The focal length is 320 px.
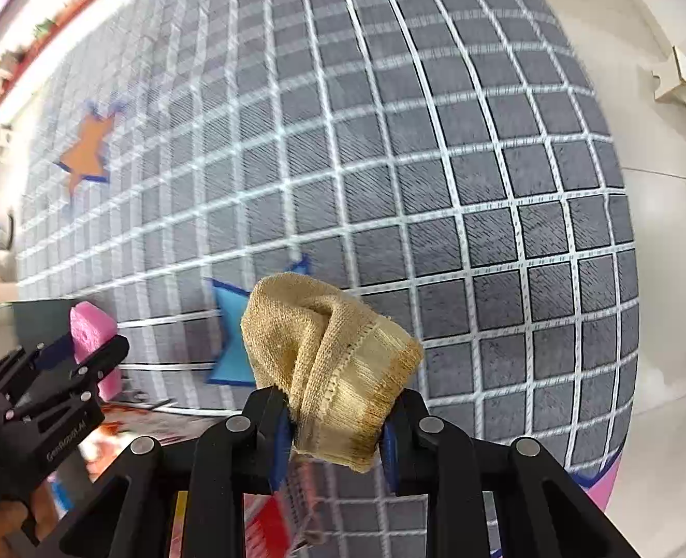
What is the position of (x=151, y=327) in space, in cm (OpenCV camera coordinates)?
(-16.8, 4.3, 24.2)

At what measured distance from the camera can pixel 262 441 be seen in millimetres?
75

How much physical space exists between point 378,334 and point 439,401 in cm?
12.9

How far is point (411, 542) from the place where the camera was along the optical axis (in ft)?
0.64

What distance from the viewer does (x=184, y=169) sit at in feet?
0.76

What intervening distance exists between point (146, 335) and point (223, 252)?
114 millimetres

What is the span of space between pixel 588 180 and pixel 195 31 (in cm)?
38.3

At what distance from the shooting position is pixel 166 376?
24.0cm

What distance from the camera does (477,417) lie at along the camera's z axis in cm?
18.8

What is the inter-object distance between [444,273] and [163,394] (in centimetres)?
25.3

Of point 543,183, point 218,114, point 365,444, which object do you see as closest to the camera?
point 365,444

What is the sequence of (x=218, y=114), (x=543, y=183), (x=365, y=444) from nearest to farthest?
1. (x=365, y=444)
2. (x=543, y=183)
3. (x=218, y=114)

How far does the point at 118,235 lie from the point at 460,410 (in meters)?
0.33

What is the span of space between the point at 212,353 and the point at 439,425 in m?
0.20

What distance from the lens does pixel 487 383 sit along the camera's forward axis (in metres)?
0.19

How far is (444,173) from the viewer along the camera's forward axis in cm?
19.2

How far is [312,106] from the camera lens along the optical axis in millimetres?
210

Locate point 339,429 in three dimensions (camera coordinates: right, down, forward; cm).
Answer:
(-0.1, 4.4, 8.7)

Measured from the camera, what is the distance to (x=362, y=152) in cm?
20.3

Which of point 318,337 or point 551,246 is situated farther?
point 551,246

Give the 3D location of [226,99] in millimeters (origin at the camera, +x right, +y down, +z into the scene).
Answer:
(-97, -151, 225)

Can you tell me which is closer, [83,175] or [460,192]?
[460,192]

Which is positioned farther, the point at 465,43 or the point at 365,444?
the point at 465,43
